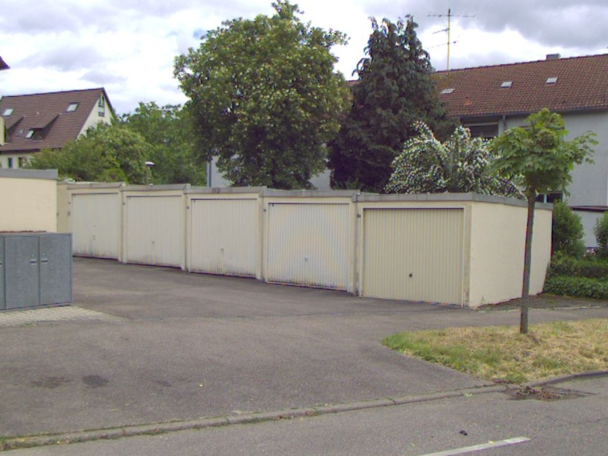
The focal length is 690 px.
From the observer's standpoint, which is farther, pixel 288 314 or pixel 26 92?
pixel 26 92

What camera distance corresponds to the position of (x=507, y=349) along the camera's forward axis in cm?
958

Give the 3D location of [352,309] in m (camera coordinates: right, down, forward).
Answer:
(0.94, 1.51, 13.38)

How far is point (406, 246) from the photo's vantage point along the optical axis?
1642 centimetres

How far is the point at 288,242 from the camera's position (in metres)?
18.4

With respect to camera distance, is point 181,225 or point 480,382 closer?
point 480,382

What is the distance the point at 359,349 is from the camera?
964cm

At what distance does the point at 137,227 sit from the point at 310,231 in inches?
267

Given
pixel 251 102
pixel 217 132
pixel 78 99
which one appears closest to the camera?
pixel 251 102

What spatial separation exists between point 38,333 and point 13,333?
0.36m

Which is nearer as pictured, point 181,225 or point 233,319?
point 233,319

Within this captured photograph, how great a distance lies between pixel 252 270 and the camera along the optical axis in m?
19.1

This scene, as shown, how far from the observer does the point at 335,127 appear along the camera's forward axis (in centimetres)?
2885

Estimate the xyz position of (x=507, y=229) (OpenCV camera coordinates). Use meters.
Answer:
(5.09, 0.04, 17.56)

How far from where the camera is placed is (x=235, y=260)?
63.9 ft

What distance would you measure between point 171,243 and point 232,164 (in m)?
5.74

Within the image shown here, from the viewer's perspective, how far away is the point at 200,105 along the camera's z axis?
2648cm

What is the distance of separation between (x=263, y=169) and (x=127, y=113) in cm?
3434

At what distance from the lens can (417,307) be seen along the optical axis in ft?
45.9

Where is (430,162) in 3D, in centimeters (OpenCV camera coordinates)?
(406, -200, 2256)

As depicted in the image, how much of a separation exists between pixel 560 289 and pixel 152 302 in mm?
11618

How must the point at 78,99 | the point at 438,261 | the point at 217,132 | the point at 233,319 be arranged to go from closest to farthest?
the point at 233,319, the point at 438,261, the point at 217,132, the point at 78,99

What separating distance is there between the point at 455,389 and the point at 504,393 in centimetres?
54
